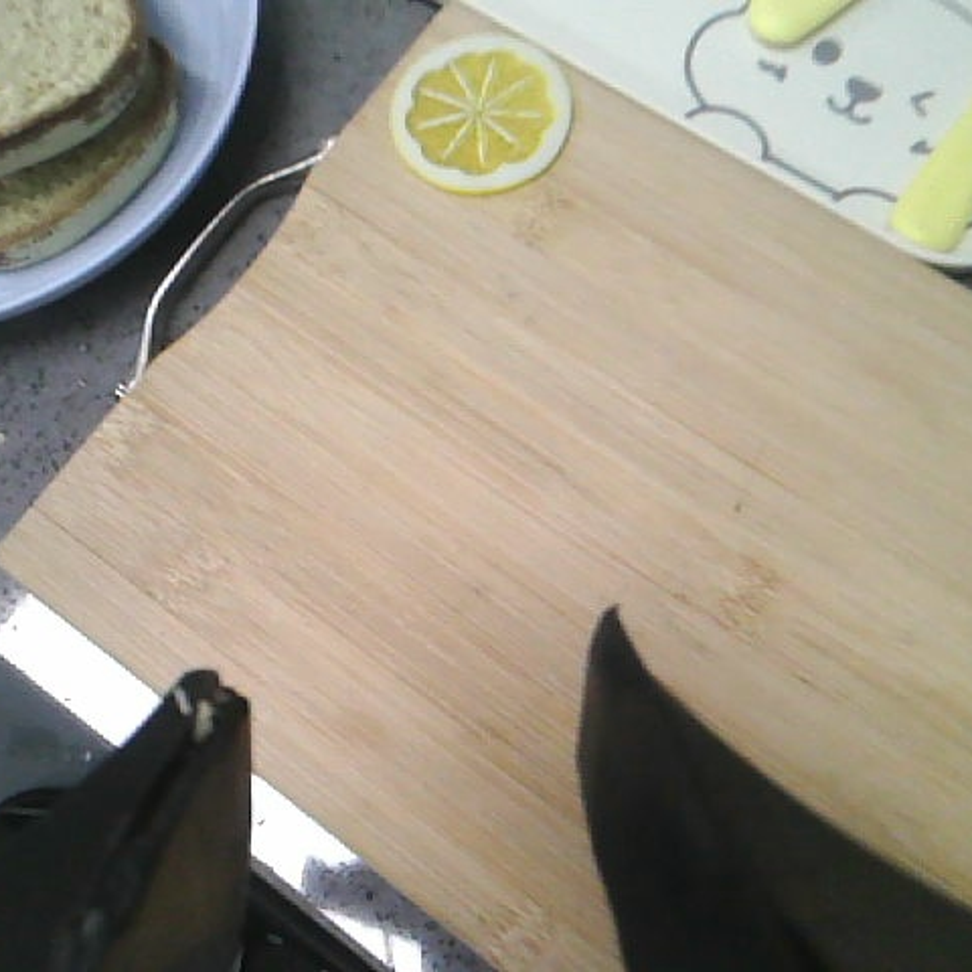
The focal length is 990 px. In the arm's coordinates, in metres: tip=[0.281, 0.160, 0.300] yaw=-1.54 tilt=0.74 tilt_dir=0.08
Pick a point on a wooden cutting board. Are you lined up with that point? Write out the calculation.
Wooden cutting board: at (634, 383)
Where the gripper would land if lowered straight down: (441, 805)
Error right in the image ≈ 0.063 m
Error up in the image ≈ 0.120 m
Image right, in the arm's axes = (cos(yaw), sin(yaw)) = (cos(-1.54), sin(-1.54)) = (0.031, -1.000)
Image up, in the arm's axes = (-sin(yaw), cos(yaw)) = (1.000, 0.031)
Move = error right × image right + error up × image up = 0.063 × (0.031, -1.000) + 0.120 × (1.000, 0.031) = (0.122, -0.059) m
Goal = tip + move = (0.281, 0.160) + (0.122, -0.059) = (0.403, 0.101) m
Distance to move = √(0.122² + (-0.059)²) = 0.136 m
Lined up (within 0.02 m)? 0.136 ≥ 0.02, so no
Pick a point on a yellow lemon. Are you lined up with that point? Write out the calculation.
Yellow lemon: at (482, 102)
Where the gripper would land if lowered straight down: (441, 805)
Error right in the image ≈ 0.022 m
Error up in the image ≈ 0.218 m
Image right, in the arm's axes = (cos(yaw), sin(yaw)) = (cos(-1.54), sin(-1.54)) = (0.031, -1.000)
Image up, in the arm's axes = (-sin(yaw), cos(yaw)) = (1.000, 0.031)
Move = error right × image right + error up × image up = 0.022 × (0.031, -1.000) + 0.218 × (1.000, 0.031) = (0.219, -0.015) m
Goal = tip + move = (0.281, 0.160) + (0.219, -0.015) = (0.500, 0.145) m
Distance to move = √(0.219² + (-0.015)²) = 0.220 m
Lined up (within 0.02 m)? 0.220 ≥ 0.02, so no
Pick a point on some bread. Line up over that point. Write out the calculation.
Bread: at (1, 223)
Where the gripper would land if lowered straight down: (441, 805)
Error right in the image ≈ -0.136 m
Error up in the image ≈ 0.180 m
Image right, in the arm's axes = (cos(yaw), sin(yaw)) = (cos(-1.54), sin(-1.54)) = (0.031, -1.000)
Image up, in the arm's axes = (-sin(yaw), cos(yaw)) = (1.000, 0.031)
Move = error right × image right + error up × image up = -0.136 × (0.031, -1.000) + 0.180 × (1.000, 0.031) = (0.176, 0.142) m
Goal = tip + move = (0.281, 0.160) + (0.176, 0.142) = (0.457, 0.302) m
Distance to move = √(0.176² + 0.142²) = 0.226 m
Lined up to begin with (within 0.02 m)? 0.226 ≥ 0.02, so no
